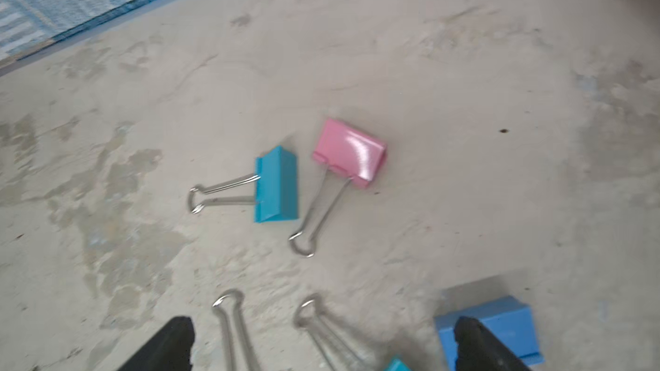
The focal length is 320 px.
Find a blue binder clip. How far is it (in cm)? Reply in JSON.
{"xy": [273, 201], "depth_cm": 23.4}
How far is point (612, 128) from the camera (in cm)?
21.6
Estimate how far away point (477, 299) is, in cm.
20.2
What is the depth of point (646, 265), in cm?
18.7
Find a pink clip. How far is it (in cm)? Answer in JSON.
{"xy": [348, 151], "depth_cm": 23.5}
